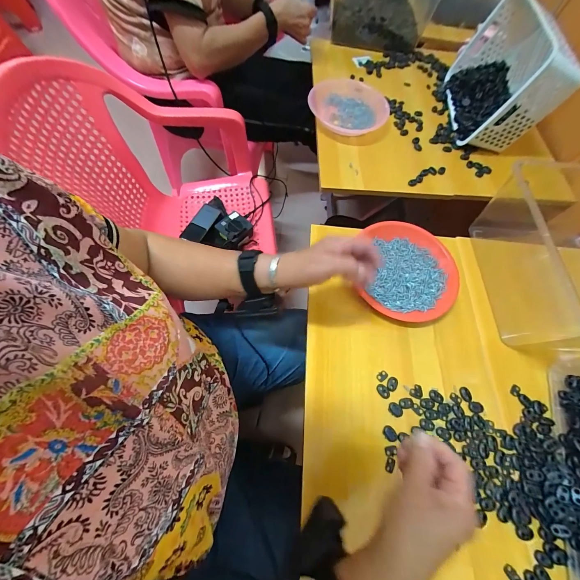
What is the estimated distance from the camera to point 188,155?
124.8 cm

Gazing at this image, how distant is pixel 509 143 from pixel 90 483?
901mm

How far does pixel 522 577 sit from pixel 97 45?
4.129ft

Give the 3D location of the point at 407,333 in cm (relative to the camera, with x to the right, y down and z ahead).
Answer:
(19.8, 7.5, 44.4)

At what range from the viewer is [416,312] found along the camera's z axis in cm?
44.2

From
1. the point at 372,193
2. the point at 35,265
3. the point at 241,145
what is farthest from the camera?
the point at 241,145

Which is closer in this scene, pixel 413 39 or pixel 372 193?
pixel 372 193

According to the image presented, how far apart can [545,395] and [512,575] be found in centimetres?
24.3

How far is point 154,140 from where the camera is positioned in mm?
907

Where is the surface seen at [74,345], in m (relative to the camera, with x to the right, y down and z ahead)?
(-0.152, 0.039, 0.187)

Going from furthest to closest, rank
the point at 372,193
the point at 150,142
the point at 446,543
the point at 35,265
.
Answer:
the point at 150,142 > the point at 372,193 > the point at 446,543 > the point at 35,265

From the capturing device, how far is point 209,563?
1.084ft

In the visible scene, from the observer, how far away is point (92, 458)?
17.5 cm

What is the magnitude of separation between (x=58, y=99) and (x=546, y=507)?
983 mm

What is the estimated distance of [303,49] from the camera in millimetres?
1068

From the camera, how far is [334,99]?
675 millimetres

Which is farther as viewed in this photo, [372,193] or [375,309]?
[372,193]

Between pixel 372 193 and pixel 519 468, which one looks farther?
pixel 372 193

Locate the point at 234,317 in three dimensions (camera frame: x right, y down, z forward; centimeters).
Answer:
(-10.9, 5.4, 52.1)

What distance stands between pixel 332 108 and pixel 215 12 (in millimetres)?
446

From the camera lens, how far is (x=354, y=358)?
0.42 m

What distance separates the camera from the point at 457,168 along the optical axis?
61.8 centimetres

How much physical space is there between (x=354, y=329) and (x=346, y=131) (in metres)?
0.47
